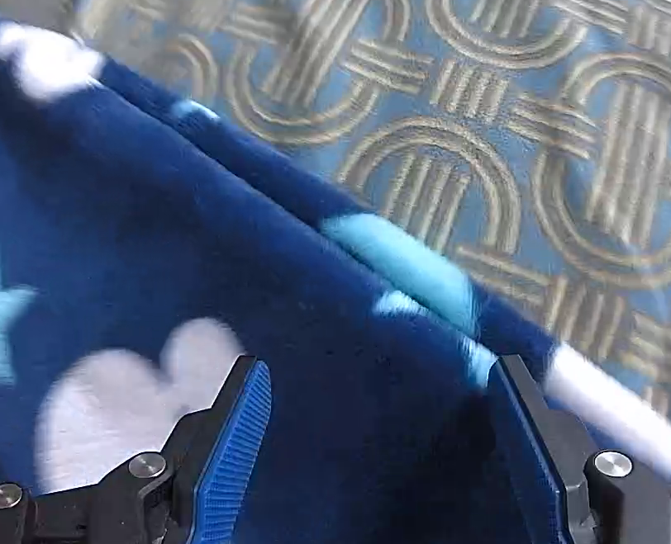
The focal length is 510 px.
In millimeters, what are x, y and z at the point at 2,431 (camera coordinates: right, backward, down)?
(-120, -148, 59)

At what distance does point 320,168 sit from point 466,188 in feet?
0.16

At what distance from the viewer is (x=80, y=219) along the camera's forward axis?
161mm

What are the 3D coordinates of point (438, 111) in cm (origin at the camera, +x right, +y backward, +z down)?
(3.5, -16.5, -5.4)

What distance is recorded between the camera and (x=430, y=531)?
0.12 meters

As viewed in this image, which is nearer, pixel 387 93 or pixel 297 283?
pixel 297 283

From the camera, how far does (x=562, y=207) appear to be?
5.96 inches

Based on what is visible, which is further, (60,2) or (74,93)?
(60,2)

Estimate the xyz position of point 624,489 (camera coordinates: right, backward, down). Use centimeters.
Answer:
(4.5, -6.7, 3.6)

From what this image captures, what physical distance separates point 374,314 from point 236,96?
106 mm

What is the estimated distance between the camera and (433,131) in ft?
0.54

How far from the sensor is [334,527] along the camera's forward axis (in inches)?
5.14

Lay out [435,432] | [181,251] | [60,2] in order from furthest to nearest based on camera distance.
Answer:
[60,2], [181,251], [435,432]

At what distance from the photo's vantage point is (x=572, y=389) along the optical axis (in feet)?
0.37

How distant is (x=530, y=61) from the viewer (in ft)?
0.53

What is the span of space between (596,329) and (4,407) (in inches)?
7.93

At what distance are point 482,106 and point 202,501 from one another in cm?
14.6

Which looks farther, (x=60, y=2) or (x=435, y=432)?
(x=60, y=2)

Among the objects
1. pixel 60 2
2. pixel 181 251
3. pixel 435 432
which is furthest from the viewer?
pixel 60 2

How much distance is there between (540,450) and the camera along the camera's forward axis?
8.2 cm

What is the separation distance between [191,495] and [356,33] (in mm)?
164

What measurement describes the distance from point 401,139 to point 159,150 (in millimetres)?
80

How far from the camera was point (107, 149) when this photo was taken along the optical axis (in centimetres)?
15.7
